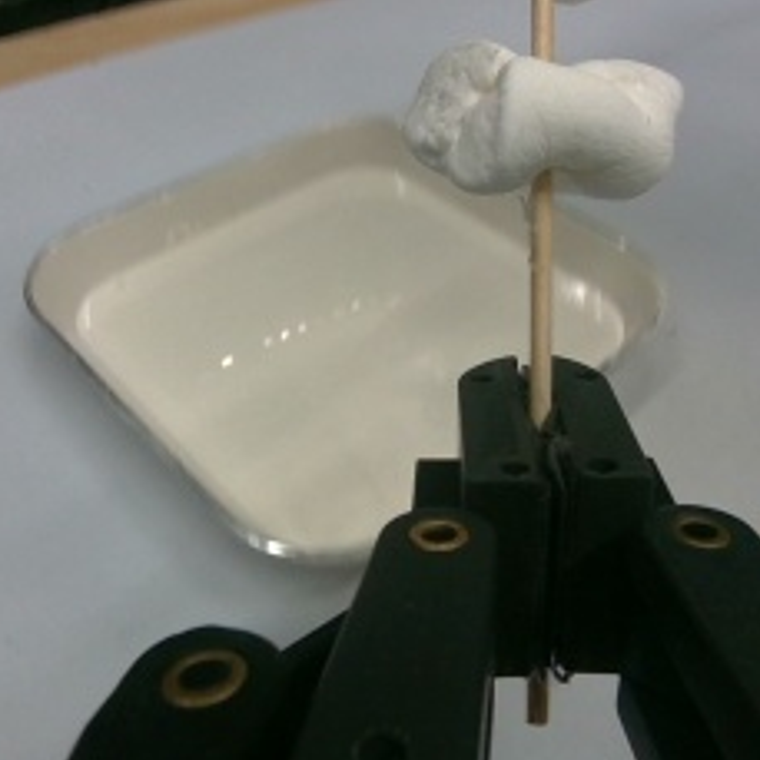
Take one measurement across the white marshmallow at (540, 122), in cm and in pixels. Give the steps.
Real size ≈ 1.6 cm
Endpoints: (533, 179), (549, 61)
Size in the image = √((549 - 533)² + (179 - 61)²) = 119 px
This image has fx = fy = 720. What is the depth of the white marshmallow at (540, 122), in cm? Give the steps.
Depth = focal length × real size / size in the image = 720 × 1.6 / 119 = 9.7 cm
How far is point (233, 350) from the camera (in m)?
0.22
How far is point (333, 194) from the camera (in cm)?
27.3
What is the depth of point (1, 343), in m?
0.22
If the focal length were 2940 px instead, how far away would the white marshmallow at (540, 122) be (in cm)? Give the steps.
Depth = focal length × real size / size in the image = 2940 × 1.6 / 119 = 39.5 cm
